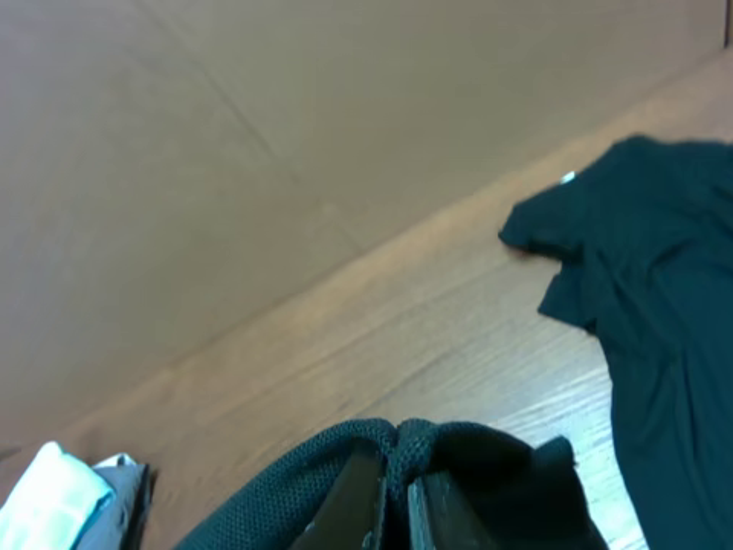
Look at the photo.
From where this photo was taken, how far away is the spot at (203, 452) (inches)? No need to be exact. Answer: Looks like 32 in.
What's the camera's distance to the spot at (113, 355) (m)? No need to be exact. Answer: I'd estimate 0.91 m.
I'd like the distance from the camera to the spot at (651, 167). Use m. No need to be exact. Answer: I'd estimate 0.66 m.
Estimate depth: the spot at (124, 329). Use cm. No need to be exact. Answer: Maybe 87 cm.
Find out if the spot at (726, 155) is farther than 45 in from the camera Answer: nope
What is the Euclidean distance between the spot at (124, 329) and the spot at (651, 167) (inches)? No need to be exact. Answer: roughly 34 in
